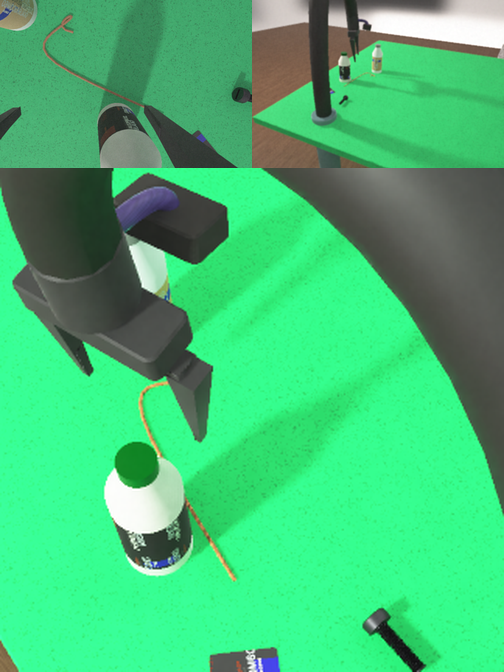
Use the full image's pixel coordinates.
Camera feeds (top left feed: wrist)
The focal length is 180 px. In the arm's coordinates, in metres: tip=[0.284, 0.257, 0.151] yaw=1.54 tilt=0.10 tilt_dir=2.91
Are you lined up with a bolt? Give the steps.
Bolt: pixel (246, 96)
Spot straight below the gripper: (87, 85)
Offset right in the picture ≈ 0.229 m
Offset up in the picture ≈ -0.016 m
Picture right, in the arm's axes = (cos(yaw), sin(yaw)) = (cos(1.54), sin(1.54)) = (0.031, 1.000)
Picture up, in the arm's axes = (-sin(yaw), cos(yaw)) = (-1.000, 0.031)
Move = offset right × picture right + offset up × picture up = 0.229 × (0.031, 1.000) + (-0.016) × (-1.000, 0.031) = (0.023, 0.229) m
Goal = tip + move = (0.284, 0.257) + (0.023, 0.229) = (0.307, 0.486) m
Length of the move = √(0.023² + 0.229²) = 0.230 m
Lined up (within 0.02 m)? 0.230 ≥ 0.02, so no
